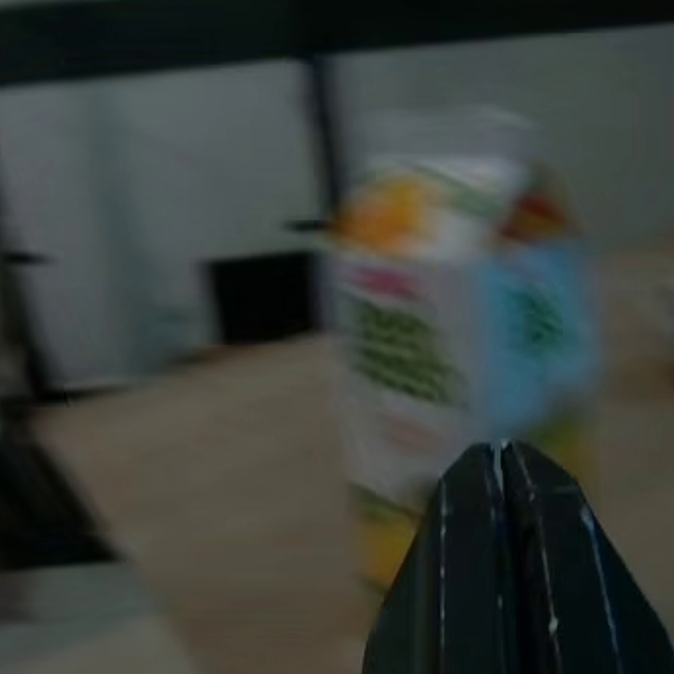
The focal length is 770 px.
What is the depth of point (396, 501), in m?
0.297
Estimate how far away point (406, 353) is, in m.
0.264
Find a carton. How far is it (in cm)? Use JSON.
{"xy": [458, 258], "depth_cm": 23.5}
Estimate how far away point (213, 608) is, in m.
0.363
